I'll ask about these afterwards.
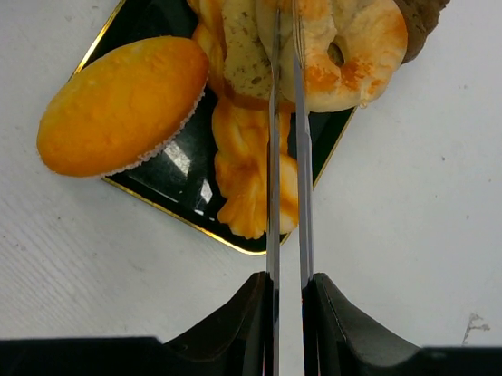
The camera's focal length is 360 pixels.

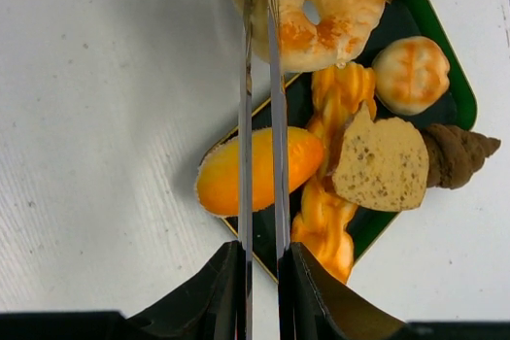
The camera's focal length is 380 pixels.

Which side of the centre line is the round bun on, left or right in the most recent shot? right
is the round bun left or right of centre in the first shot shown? left
